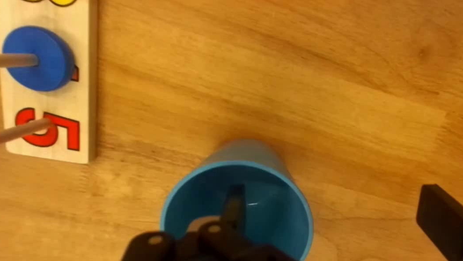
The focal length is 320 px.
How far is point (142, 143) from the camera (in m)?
0.237
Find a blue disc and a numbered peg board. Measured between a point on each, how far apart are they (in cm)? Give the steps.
Blue disc: at (30, 40), depth ≈ 19.2 cm
Numbered peg board: at (63, 143), depth ≈ 22.3 cm
Gap in the image plane ≈ 6.0 cm
Depth gap = 22.3 − 19.2 = 3.1 cm
Straight-line distance = √(gap in the image plane² + depth gap²) = √(6.0² + 3.1²) = 6.8 cm
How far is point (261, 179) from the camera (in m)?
0.244
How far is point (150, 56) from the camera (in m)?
0.217
